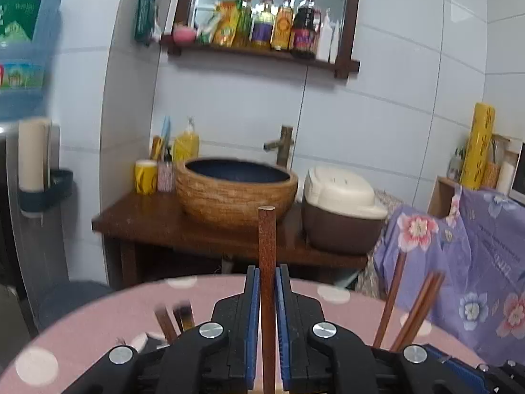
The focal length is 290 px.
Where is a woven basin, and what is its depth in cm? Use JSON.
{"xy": [220, 192], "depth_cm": 74.5}
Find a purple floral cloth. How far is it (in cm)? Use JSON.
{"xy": [495, 257], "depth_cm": 75.3}
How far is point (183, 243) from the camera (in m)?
0.743
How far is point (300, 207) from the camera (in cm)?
108.6
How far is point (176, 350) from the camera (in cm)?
7.2
